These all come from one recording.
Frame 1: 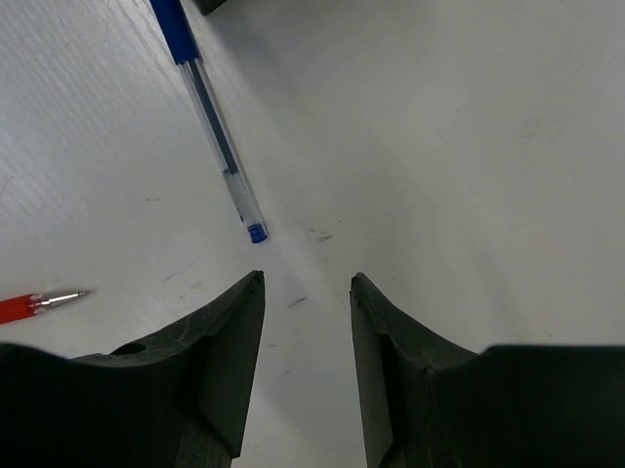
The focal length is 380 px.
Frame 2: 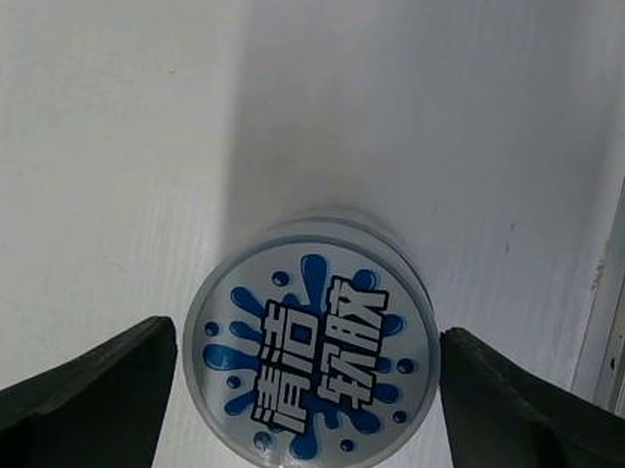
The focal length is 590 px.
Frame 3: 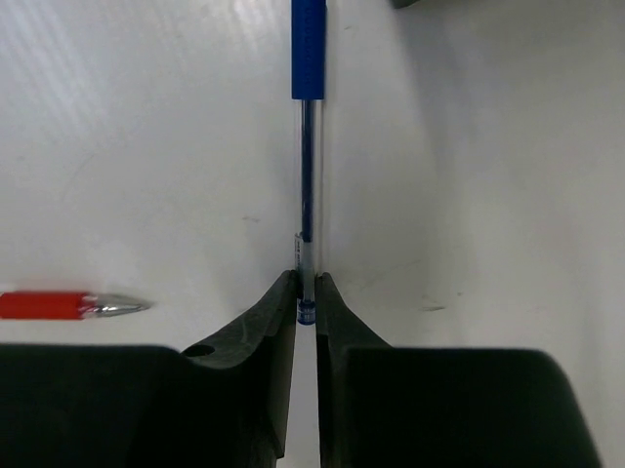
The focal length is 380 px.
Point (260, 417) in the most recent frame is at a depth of 7.1 cm.
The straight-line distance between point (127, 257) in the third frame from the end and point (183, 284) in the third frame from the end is 2.9 cm.
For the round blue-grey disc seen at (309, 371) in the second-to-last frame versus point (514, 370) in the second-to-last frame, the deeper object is the round blue-grey disc seen at (309, 371) in the second-to-last frame.
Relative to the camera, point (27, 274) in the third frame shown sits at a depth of 14.4 cm.
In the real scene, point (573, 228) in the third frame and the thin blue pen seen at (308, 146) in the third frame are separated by 10.8 cm, point to point.
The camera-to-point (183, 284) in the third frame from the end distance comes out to 18.8 cm.
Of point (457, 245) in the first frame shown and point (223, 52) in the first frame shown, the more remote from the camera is point (457, 245) in the first frame shown.
